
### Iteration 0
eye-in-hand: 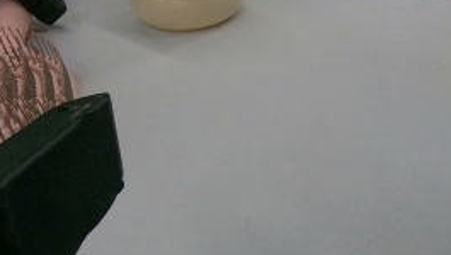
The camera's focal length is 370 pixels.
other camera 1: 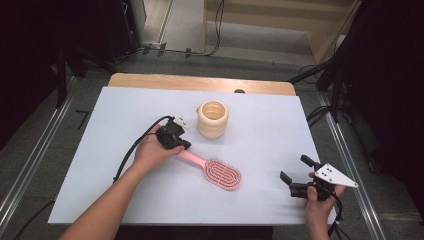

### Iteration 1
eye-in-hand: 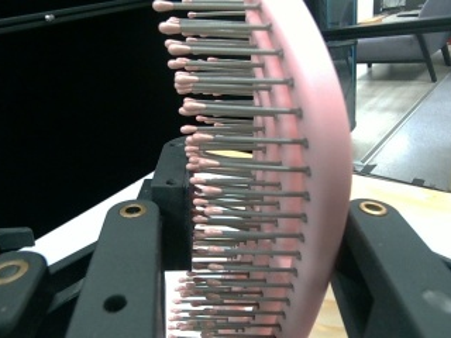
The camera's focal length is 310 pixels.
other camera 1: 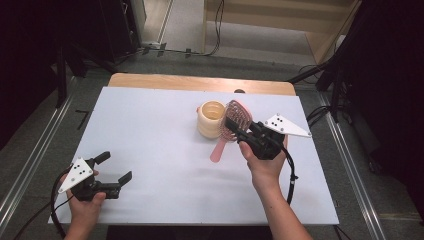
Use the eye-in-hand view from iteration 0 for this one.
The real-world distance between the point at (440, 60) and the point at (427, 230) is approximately 0.155 m.
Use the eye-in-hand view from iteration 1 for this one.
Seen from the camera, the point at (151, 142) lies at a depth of 1.385 m.
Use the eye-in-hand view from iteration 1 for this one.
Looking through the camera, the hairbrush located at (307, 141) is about 0.067 m away.
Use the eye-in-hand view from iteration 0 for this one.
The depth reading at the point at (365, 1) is 0.352 m.
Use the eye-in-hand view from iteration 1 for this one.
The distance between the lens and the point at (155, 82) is 1.330 m.
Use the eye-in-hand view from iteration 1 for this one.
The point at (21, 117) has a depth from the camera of 0.983 m.
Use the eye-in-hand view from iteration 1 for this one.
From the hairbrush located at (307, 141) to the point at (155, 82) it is 1.356 m.
